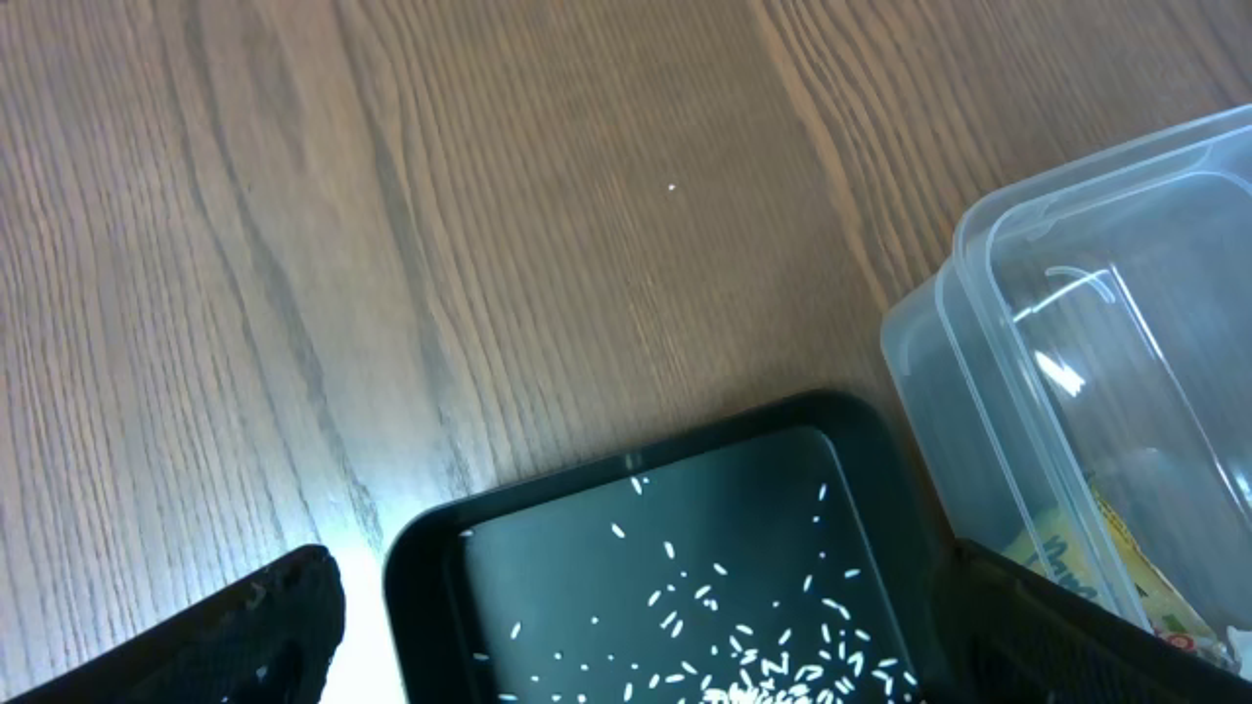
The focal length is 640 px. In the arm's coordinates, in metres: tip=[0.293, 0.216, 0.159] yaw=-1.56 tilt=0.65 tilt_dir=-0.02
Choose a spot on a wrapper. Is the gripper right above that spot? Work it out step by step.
Wrapper: pixel (1096, 558)
Spot straight below the gripper: (617, 517)
Error right in the image ≈ 0.125 m
Error up in the image ≈ -0.005 m
Image right, in the arm's axes = (cos(yaw), sin(yaw)) = (cos(-1.56), sin(-1.56)) = (0.011, -1.000)
Image up, in the arm's axes = (-sin(yaw), cos(yaw)) = (1.000, 0.011)
Move = error right × image right + error up × image up = 0.125 × (0.011, -1.000) + (-0.005) × (1.000, 0.011) = (-0.004, -0.125) m
New position = tip + move = (0.293, 0.216) + (-0.004, -0.125) = (0.289, 0.091) m
Distance to move = √((-0.004)² + (-0.125)²) = 0.125 m
Lined up (within 0.02 m)? 0.125 ≥ 0.02, so no
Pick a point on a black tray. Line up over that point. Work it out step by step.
Black tray: pixel (585, 519)
Spot straight below the gripper: (617, 517)
Error right in the image ≈ -0.013 m
Error up in the image ≈ -0.001 m
Image right, in the arm's axes = (cos(yaw), sin(yaw)) = (cos(-1.56), sin(-1.56)) = (0.011, -1.000)
Image up, in the arm's axes = (-sin(yaw), cos(yaw)) = (1.000, 0.011)
Move = error right × image right + error up × image up = -0.013 × (0.011, -1.000) + (-0.001) × (1.000, 0.011) = (-0.001, 0.013) m
New position = tip + move = (0.293, 0.216) + (-0.001, 0.013) = (0.292, 0.229) m
Distance to move = √((-0.001)² + 0.013²) = 0.013 m
Lined up before moving (within 0.02 m)? 0.013 < 0.02, so yes
